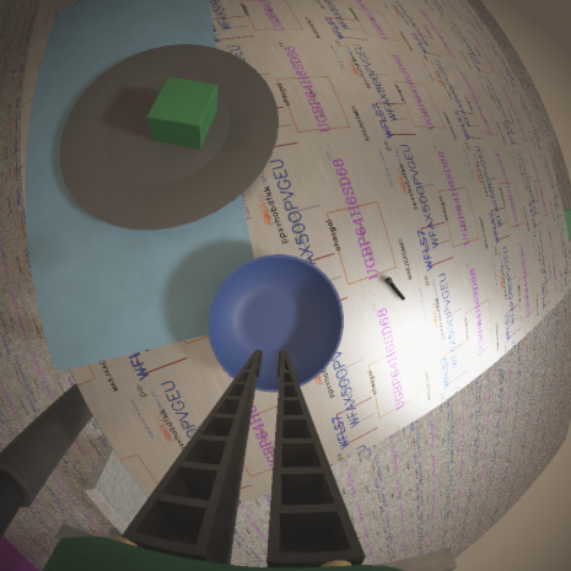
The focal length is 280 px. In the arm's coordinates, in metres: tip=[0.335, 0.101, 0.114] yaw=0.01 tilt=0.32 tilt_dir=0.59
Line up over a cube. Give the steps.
Cube: at (183, 112)
Spot straight below the gripper: (243, 318)
Offset right in the picture: about -0.065 m
Offset up in the picture: about 0.202 m
Picture right, in the arm's axes = (cos(yaw), sin(yaw)) = (cos(0.01), sin(0.01)) = (1.000, 0.010)
Picture up, in the arm's axes = (-sin(yaw), cos(yaw)) = (-0.010, 1.000)
Move = offset right * picture right + offset up * picture up = -0.065 * (1.000, 0.010) + 0.202 * (-0.010, 1.000) = (-0.067, 0.201) m
New position = tip + move = (0.335, 0.101) + (-0.067, 0.201) = (0.268, 0.302) m
Distance to move = sqrt((-0.067)^2 + 0.201^2) = 0.212 m
Lined up already (within 0.02 m)? 0.212 >= 0.02, so no
